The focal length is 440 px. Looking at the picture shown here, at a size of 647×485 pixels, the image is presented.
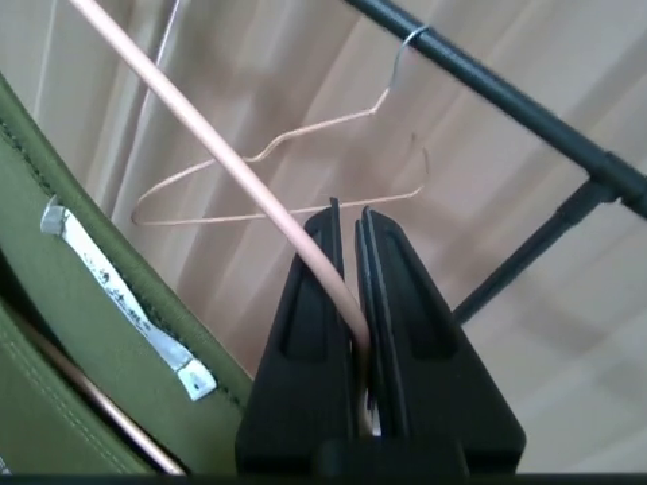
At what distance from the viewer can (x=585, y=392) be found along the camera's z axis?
3.025ft

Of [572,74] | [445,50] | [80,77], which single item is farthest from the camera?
[80,77]

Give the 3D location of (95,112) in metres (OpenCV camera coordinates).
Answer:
(-0.454, -0.259, 0.862)

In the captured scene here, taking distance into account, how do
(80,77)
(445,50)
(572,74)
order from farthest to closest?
1. (80,77)
2. (572,74)
3. (445,50)

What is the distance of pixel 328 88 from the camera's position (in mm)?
711

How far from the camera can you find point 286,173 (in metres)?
0.824

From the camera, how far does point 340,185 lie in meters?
0.809

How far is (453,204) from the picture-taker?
2.511ft

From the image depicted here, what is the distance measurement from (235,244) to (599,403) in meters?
0.852

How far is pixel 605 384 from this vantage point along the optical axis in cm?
89.6

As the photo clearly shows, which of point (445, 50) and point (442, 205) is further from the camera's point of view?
point (442, 205)

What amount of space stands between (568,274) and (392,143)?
1.286 ft

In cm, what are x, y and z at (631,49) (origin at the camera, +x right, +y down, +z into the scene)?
(39.6, -24.9, 56.0)

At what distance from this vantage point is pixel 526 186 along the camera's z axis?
2.329 feet

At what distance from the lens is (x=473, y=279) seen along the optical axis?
832 mm

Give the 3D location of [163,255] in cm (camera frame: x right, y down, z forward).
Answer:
(-38.7, 3.1, 105.8)

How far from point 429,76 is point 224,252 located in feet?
1.895

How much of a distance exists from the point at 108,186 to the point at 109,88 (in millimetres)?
234

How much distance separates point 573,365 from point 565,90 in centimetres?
56.8

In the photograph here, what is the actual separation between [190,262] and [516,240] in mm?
713

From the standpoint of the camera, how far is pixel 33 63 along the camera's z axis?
844 mm

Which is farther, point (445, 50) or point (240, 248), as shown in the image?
point (240, 248)

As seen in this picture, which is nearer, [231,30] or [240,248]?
[231,30]
